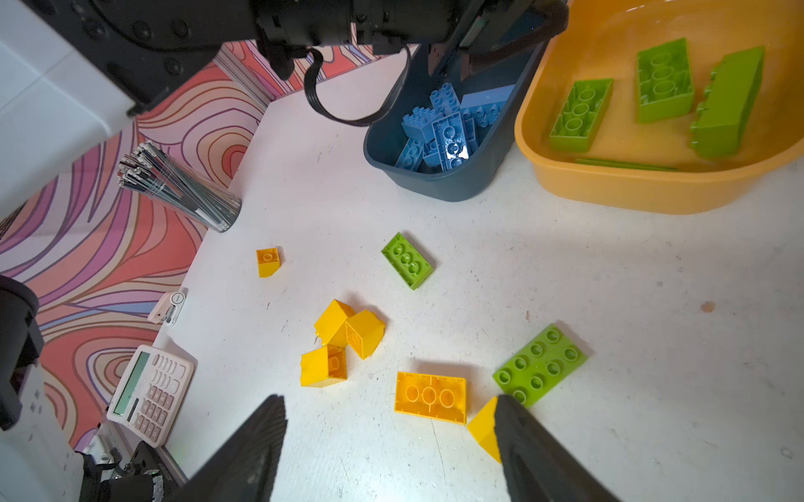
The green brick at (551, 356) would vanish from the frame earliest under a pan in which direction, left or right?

left

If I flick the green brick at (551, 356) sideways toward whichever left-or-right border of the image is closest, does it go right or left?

right

